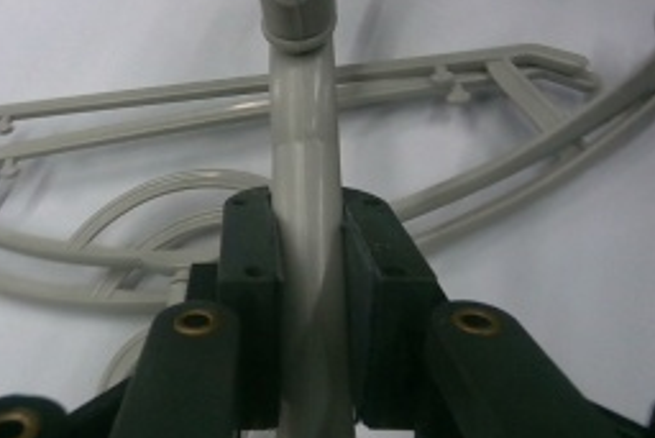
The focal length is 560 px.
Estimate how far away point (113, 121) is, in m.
0.326
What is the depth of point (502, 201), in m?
0.230
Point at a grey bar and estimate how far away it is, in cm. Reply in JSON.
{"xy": [303, 131], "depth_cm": 11.3}
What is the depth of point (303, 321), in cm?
9.1
